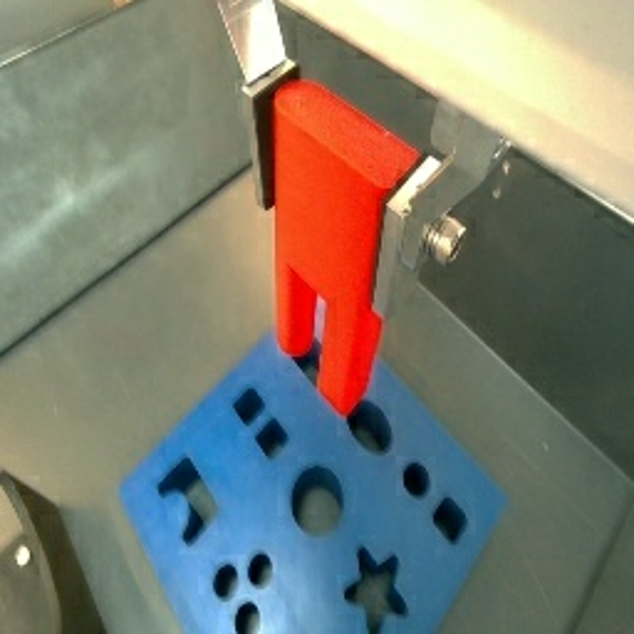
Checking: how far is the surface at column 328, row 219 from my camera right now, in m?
Roughly 0.129 m

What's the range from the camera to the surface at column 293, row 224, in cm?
Roughly 14.5 cm

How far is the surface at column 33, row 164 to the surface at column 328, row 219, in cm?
Roughly 44.7 cm

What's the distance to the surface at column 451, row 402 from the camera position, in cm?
Roughly 40.0 cm

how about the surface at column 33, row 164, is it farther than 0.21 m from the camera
Yes

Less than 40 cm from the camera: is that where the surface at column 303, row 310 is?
Yes

